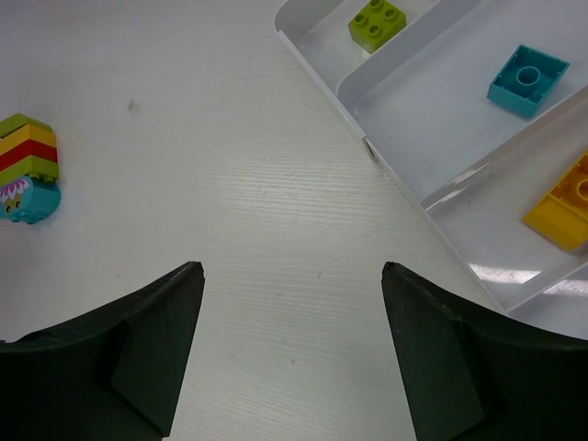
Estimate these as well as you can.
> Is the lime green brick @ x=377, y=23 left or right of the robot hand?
Right
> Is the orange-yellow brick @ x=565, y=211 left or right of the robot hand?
Right
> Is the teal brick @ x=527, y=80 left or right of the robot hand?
Right
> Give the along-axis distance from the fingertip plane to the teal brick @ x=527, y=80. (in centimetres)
14 centimetres
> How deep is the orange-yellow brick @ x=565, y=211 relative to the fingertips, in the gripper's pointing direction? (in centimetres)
6 centimetres
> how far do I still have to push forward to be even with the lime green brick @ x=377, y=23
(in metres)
0.20 metres
